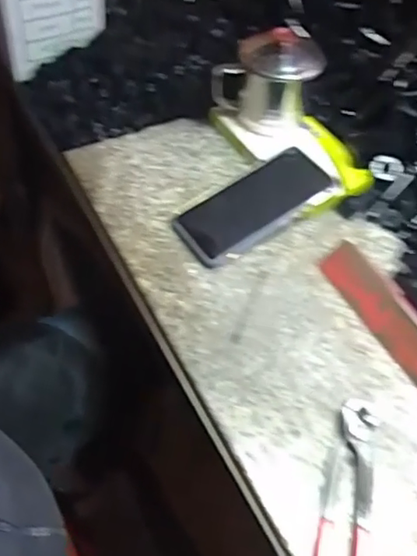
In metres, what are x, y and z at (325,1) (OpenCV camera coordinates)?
(0.149, -0.352, 0.746)

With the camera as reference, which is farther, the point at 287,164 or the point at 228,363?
the point at 287,164

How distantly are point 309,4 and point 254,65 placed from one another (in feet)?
0.661

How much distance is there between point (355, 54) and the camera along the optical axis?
2.322ft

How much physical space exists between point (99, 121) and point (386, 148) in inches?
12.76

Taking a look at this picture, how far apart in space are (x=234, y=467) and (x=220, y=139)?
376 mm

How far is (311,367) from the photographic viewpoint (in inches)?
19.75

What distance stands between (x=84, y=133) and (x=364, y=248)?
1.089 ft

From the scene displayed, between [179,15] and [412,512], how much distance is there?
60.4cm

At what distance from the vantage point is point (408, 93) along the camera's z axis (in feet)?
2.160

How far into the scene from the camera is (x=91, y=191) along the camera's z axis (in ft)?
1.971

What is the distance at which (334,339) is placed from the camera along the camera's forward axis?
1.717ft

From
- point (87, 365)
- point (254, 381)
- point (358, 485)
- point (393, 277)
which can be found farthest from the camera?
point (87, 365)

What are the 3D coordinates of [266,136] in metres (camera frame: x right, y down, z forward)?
(0.064, -0.157, 0.651)

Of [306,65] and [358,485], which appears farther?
[306,65]

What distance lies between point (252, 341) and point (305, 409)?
74 mm

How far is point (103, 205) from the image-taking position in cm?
59.5

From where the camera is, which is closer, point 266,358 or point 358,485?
point 358,485

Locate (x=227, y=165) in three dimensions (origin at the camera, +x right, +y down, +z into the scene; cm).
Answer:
(2.1, -12.5, 64.9)

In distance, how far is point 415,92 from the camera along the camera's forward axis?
658 mm

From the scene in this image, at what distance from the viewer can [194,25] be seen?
0.706 meters

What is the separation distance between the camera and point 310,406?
482 millimetres

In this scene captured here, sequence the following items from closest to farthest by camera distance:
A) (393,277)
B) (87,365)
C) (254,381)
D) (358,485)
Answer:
(358,485)
(254,381)
(393,277)
(87,365)
